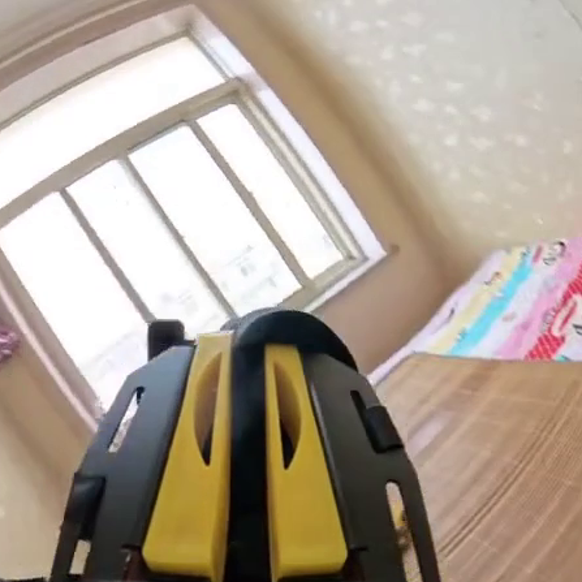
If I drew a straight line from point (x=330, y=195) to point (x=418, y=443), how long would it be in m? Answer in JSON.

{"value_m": 1.60}

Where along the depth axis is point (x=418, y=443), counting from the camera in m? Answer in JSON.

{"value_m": 0.92}

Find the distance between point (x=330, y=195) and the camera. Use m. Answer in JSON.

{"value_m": 2.19}

